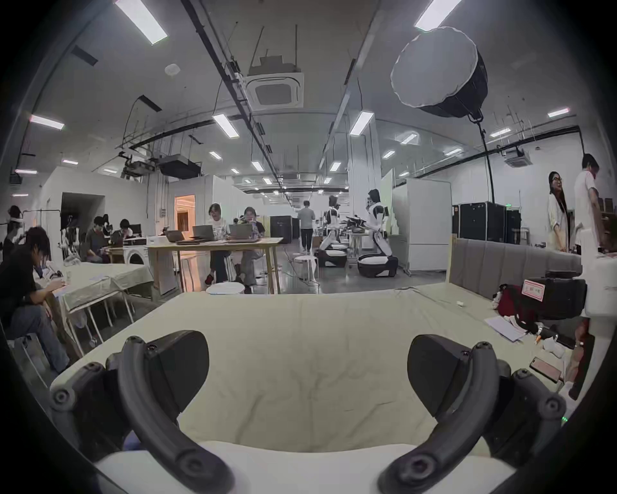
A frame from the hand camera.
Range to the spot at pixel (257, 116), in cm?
546.9
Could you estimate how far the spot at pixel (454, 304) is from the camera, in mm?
784
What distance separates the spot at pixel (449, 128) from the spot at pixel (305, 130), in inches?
239.3
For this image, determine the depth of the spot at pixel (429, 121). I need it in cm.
495.4
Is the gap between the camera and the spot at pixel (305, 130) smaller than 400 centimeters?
no
